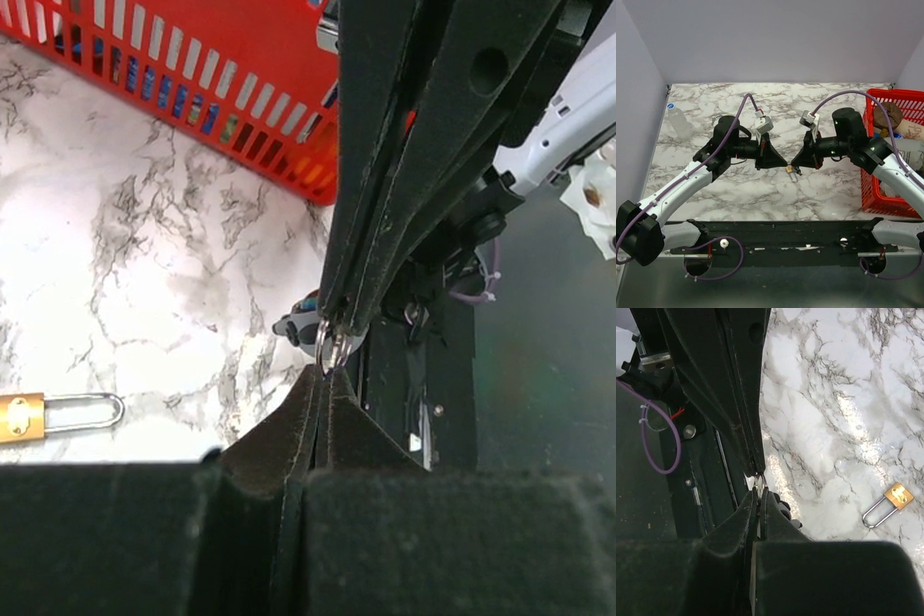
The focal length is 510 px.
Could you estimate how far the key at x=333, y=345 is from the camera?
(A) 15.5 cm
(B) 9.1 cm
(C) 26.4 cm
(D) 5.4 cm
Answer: A
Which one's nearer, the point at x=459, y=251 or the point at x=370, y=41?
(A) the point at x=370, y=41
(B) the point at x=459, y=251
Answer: A
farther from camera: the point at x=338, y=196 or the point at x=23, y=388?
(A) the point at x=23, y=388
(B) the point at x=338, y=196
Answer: A
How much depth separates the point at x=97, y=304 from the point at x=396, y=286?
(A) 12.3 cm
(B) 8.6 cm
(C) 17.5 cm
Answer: A
